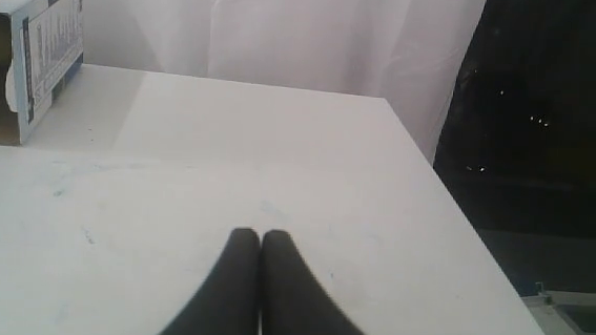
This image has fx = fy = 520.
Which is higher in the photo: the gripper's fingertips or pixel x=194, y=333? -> the gripper's fingertips
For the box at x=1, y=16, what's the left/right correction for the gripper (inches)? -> 8.8 inches to the left
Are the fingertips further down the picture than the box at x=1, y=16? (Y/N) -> Y
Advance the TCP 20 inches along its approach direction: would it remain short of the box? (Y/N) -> N
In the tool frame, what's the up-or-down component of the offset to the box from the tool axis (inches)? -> 0.1 inches up
